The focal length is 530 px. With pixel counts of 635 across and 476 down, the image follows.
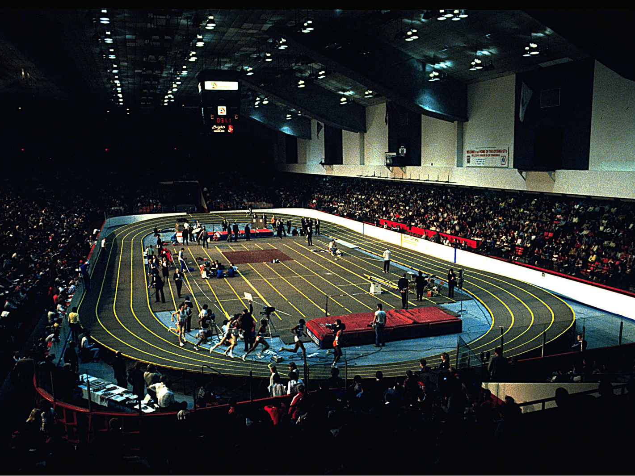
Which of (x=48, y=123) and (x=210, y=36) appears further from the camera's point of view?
(x=48, y=123)

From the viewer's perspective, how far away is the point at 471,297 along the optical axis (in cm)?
2315

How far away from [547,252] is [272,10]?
17.2 metres

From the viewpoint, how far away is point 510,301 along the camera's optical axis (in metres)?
22.5

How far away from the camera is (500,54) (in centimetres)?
2796

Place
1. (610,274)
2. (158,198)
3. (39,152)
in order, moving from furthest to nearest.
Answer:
(158,198)
(39,152)
(610,274)

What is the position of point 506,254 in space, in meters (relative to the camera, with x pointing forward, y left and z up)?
(27.72, -9.81, -0.85)

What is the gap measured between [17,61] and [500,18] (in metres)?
22.0

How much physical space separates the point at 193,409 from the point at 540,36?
22.6 metres

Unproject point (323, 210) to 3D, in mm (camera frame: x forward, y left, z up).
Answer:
(51783, -603, 2643)

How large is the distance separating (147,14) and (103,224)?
22.5 meters

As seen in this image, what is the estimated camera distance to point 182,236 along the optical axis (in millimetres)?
37171

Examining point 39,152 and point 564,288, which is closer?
point 564,288

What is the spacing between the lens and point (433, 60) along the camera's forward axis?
31046 mm

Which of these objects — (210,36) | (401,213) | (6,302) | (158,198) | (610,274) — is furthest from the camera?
(158,198)

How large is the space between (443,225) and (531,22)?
15278 mm

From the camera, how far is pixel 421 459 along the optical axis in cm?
660

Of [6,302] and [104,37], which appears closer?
[6,302]

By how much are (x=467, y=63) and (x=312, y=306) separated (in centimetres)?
1795

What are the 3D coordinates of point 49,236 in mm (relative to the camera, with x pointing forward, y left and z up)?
(27611, 14157, 58)

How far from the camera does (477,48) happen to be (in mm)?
27363

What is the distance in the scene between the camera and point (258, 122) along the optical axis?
6072 centimetres

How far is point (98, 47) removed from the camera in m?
29.0
